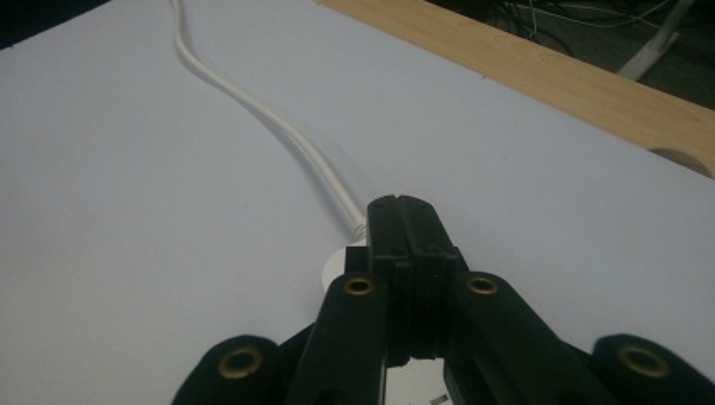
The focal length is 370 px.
closer to camera (point (22, 71) vs point (626, 252)): point (626, 252)
point (671, 313) distance to camera: 0.191 m
point (199, 184) distance from viewpoint: 0.257 m
distance point (671, 313) to point (481, 27): 0.301 m
distance camera to point (449, 171): 0.252 m
point (481, 27) camera range: 0.373 m
measured depth of point (707, 240): 0.213 m
spatial distance point (707, 240) to point (626, 252): 0.048 m
